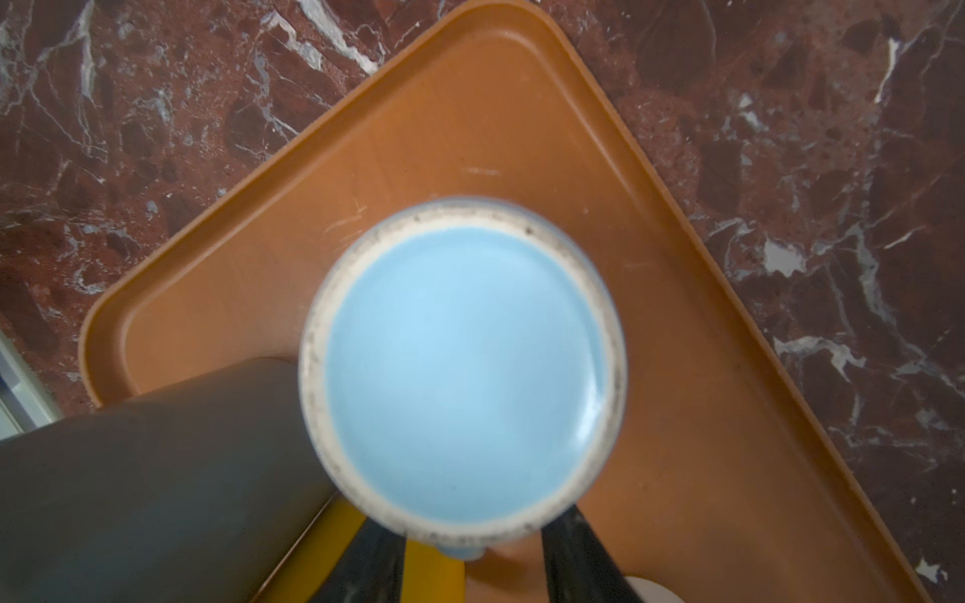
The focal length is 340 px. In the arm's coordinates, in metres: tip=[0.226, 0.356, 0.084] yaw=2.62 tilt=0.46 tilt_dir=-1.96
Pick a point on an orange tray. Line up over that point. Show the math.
Orange tray: at (725, 507)
Spot straight below the gripper: (476, 413)
Offset right in the picture ≈ 0.119 m
Offset up in the picture ≈ -0.042 m
Picture right, in the arm's axes = (cos(yaw), sin(yaw)) = (cos(2.62), sin(2.62)) = (-0.867, 0.498)
Picture up, in the arm's axes = (-sin(yaw), cos(yaw)) = (-0.498, -0.867)
Move = offset right · picture right + offset up · picture up = 0.119 · (-0.867, 0.498) + (-0.042) · (-0.498, -0.867) = (-0.082, 0.096) m
Goal = tip + move = (0.226, 0.356) + (-0.082, 0.096) = (0.144, 0.452) m
Distance to move = √((-0.082)² + 0.096²) = 0.126 m
Lined up before the move (within 0.02 m)? 0.126 ≥ 0.02, so no
